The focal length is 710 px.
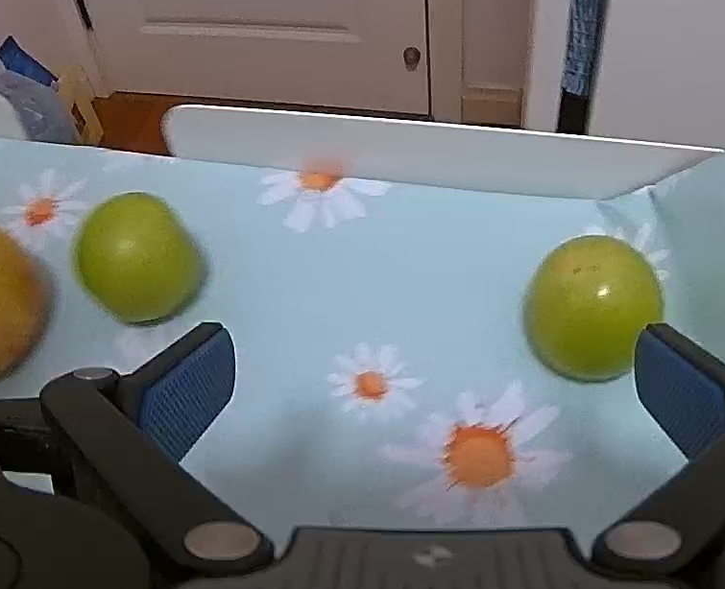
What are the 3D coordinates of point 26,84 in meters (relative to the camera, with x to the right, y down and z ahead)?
(-0.549, -0.313, 1.029)

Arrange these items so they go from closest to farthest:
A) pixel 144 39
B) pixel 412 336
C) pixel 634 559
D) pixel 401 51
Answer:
pixel 634 559
pixel 412 336
pixel 401 51
pixel 144 39

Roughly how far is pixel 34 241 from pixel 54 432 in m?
0.289

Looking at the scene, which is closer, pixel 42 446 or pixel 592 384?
pixel 42 446

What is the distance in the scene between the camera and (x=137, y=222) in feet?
0.917

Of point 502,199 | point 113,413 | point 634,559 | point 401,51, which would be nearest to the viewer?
point 634,559

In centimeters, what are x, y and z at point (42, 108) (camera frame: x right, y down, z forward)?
(-50.2, -26.7, 100.8)

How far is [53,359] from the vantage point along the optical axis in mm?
301

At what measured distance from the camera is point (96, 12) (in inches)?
54.79

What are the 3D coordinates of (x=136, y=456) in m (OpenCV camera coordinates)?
(-0.025, 0.019, 0.077)

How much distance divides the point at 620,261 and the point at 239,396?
0.513 feet

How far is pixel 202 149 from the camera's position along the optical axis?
351 millimetres

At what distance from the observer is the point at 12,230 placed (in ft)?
1.136

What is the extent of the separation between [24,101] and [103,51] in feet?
1.833

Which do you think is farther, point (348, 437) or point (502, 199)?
point (502, 199)

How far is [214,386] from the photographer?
126mm

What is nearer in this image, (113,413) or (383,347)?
(113,413)

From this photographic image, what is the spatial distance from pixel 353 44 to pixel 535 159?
1109 millimetres

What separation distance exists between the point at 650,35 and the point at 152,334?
279 millimetres

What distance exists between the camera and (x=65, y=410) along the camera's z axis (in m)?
0.086

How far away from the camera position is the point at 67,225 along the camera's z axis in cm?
34.5

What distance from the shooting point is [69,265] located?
0.330 meters

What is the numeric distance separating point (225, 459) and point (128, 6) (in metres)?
1.349
